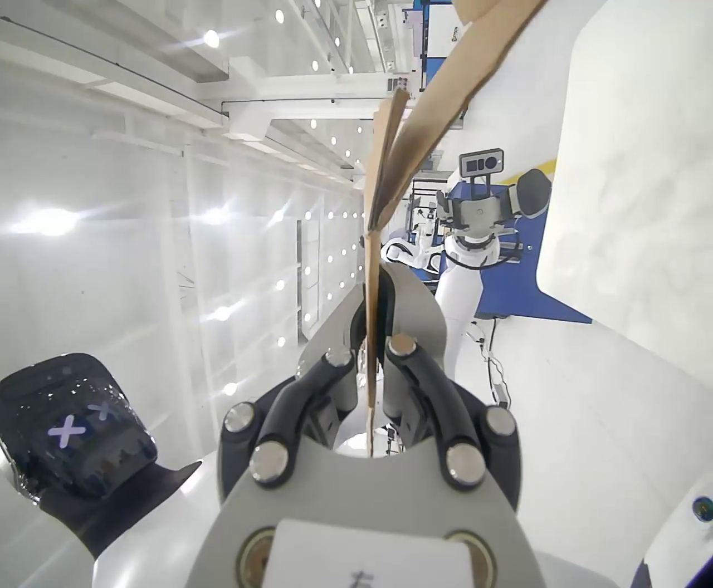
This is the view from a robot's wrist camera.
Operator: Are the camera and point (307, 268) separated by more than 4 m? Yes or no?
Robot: yes
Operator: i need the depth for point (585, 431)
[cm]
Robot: 127.6 cm
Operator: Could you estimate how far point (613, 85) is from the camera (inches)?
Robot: 18.2 in
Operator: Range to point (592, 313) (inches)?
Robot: 18.3 in
